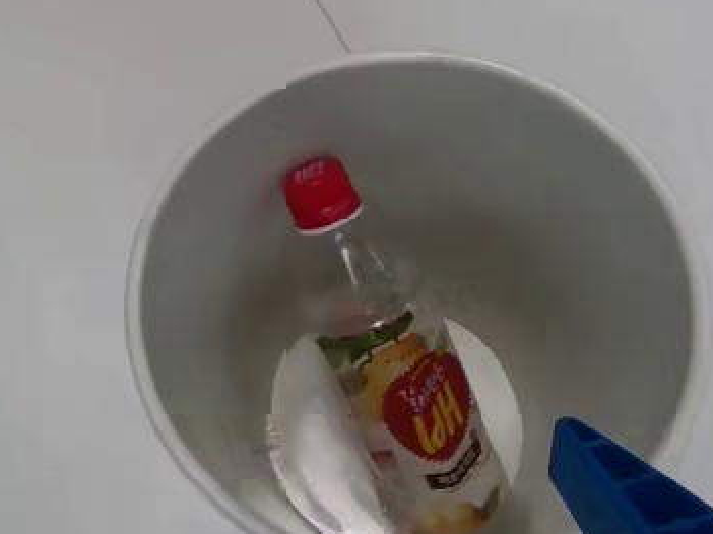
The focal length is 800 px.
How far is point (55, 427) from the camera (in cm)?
51.6
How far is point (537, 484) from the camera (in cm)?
42.5
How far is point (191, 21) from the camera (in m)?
0.655
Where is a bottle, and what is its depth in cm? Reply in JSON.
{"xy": [427, 443], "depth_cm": 37.7}
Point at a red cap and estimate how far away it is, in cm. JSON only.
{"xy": [323, 189], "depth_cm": 36.5}
